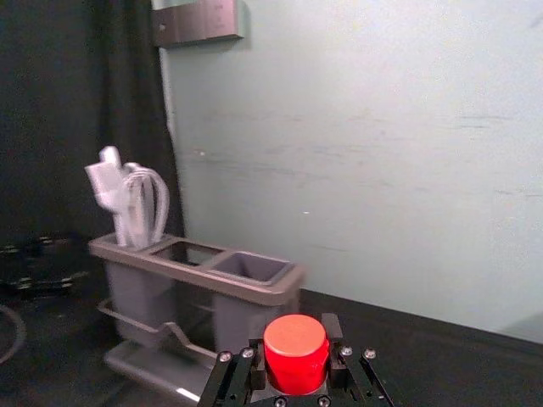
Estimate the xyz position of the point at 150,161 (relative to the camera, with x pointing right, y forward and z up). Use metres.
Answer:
(-0.357, 0.991, 0.127)

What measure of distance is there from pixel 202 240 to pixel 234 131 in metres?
0.377

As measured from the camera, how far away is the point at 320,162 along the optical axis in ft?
2.753

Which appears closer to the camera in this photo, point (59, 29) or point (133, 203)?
point (133, 203)

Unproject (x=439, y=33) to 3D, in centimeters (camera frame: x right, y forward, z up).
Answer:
(33.6, 65.7, 33.9)

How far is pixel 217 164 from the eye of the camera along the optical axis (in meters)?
0.978

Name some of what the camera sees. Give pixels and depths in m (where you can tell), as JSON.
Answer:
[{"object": "dark curtain", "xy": [127, 102], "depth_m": 0.918}, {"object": "red cap", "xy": [297, 354]}]

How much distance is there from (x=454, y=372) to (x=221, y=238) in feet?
2.467

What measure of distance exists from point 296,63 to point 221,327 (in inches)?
26.57

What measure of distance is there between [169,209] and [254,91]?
0.442 meters

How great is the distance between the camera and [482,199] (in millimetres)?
705

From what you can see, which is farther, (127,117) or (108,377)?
(127,117)

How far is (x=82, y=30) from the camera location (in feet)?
2.661

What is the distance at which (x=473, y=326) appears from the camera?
78.4 cm

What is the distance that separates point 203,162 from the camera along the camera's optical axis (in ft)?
3.276

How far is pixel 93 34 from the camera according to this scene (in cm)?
83.0

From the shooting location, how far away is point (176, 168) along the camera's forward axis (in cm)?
102.6

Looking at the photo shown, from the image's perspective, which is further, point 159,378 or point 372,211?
point 372,211
